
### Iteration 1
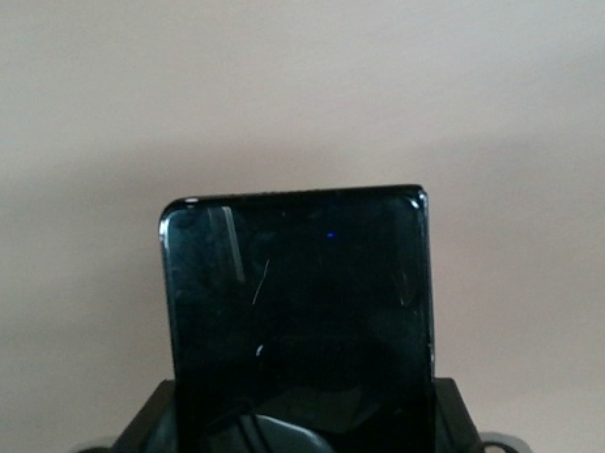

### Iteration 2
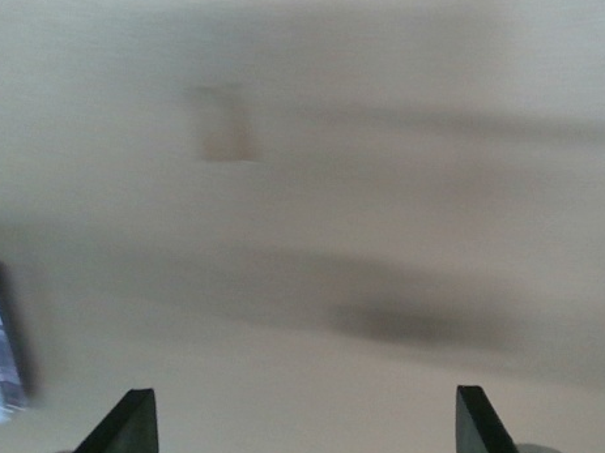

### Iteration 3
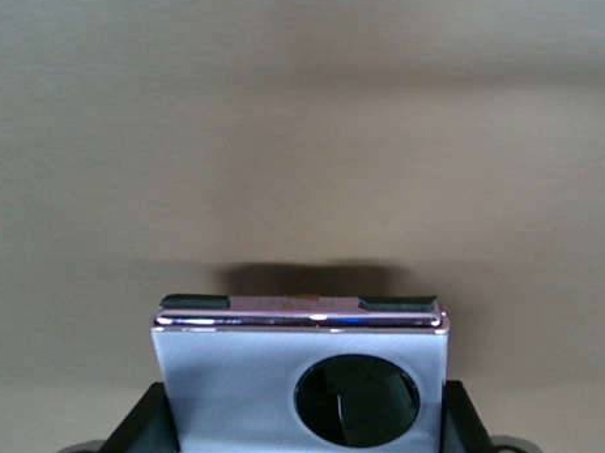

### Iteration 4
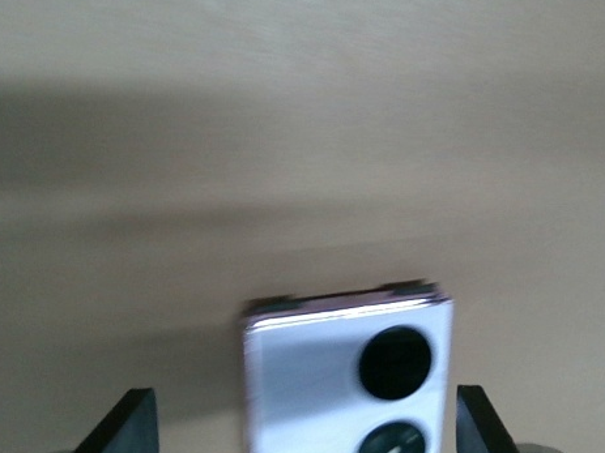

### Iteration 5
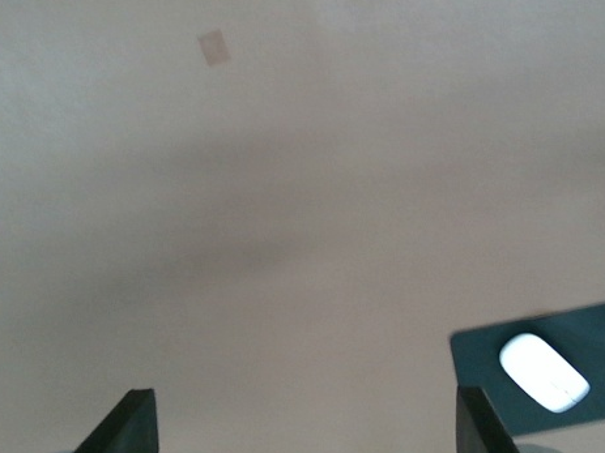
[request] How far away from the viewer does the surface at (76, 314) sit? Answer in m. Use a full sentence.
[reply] The camera sees the surface at (76, 314) at a depth of 0.60m.
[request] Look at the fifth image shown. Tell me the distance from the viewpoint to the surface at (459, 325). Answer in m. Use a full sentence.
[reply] From where the picture was taken, the surface at (459, 325) is about 0.57m away.
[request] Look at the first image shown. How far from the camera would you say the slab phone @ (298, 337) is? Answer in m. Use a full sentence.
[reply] The picture puts the slab phone @ (298, 337) at a depth of 0.14m.
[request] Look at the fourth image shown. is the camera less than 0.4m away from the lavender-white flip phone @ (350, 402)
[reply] Yep.
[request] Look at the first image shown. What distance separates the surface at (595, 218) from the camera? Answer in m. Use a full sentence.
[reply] Seen from the camera, the surface at (595, 218) lies at a depth of 0.28m.
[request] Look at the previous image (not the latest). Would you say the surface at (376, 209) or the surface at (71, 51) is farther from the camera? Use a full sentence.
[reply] Of the surface at (376, 209) and the surface at (71, 51), the one with the larger depth is the surface at (376, 209).
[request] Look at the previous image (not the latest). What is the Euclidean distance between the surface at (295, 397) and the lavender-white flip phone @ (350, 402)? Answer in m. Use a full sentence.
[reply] The lavender-white flip phone @ (350, 402) lies at a distance from the surface at (295, 397) of about 0.02m.
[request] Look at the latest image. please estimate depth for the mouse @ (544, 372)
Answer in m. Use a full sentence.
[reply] The mouse @ (544, 372) appears at a camera distance of 0.55m.
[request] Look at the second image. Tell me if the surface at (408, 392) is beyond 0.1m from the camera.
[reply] Yep.
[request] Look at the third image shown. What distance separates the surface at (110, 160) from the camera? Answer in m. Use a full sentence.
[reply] The depth of the surface at (110, 160) is 0.14m.
